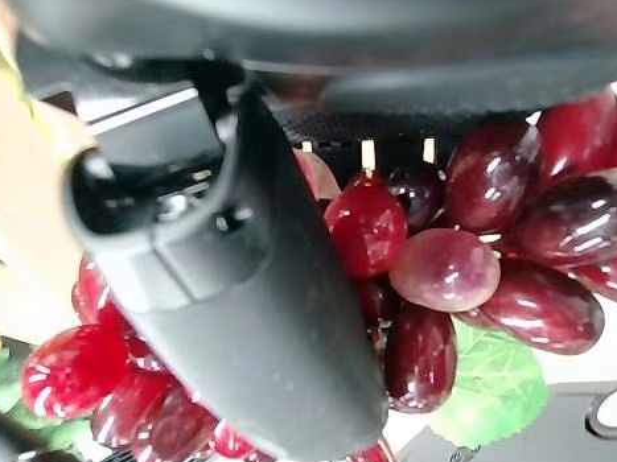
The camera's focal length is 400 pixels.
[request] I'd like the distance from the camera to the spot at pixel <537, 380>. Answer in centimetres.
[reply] It's roughly 12.1 cm from the lens.
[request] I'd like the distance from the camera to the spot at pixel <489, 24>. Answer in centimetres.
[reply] It's roughly 4.7 cm from the lens.
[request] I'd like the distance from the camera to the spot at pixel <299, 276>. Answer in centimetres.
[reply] It's roughly 6.2 cm from the lens.
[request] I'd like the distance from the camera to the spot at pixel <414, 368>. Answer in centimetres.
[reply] It's roughly 8.6 cm from the lens.
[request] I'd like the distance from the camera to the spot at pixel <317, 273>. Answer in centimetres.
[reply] It's roughly 6.5 cm from the lens.
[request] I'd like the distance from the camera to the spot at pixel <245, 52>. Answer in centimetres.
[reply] It's roughly 5.4 cm from the lens.
